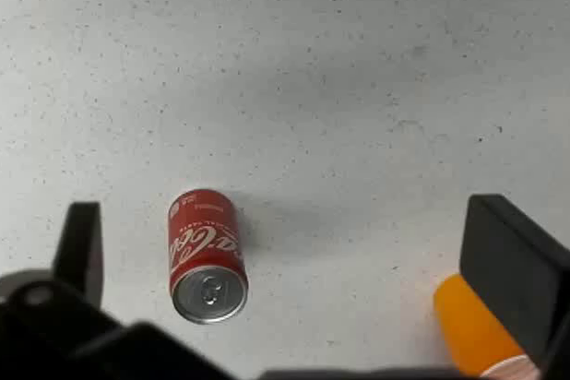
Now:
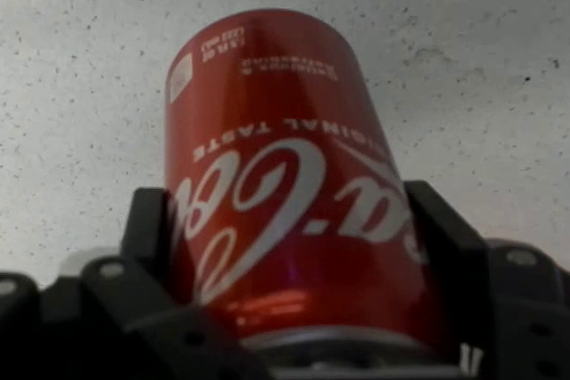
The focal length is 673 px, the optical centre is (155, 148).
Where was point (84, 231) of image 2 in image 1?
[153, 257]
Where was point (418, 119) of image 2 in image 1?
[402, 169]
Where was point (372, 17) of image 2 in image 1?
[365, 100]
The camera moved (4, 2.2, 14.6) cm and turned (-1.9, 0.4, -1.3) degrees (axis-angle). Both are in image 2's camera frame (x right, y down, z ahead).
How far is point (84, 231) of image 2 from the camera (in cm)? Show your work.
Same point in image 1: (153, 257)
Lens distortion: small
Corrected for the turn = (153, 257) rotated by (1.9, -0.4, 1.3) degrees = (146, 234)
Parallax in x = 146 - 84 = 62 px
Pixels from centre = 146 - 155 = -9 px
Depth = (focal length * move right - pixels from centre * move ahead) / parallax = (673 * 4 - (-9) * 14.6) / 62 = (2692 - (-131.4)) / 62 = 2823.4 / 62 = 45.5 cm
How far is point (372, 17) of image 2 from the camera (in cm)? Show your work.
Same point in image 1: (365, 100)
Lens distortion: small
Corrected for the turn = (365, 100) rotated by (1.9, -0.4, 1.3) degrees = (362, 82)
Parallax in y = 82 - 17 = 65 px
Pixels from centre = 82 - 148 = -66 px
Depth = (focal length * move down - pixels from centre * move ahead) / parallax = (673 * 2.2 - (-66) * 14.6) / 65 = (1480.6 - (-963.6)) / 65 = 2444.2 / 65 = 37.6 cm
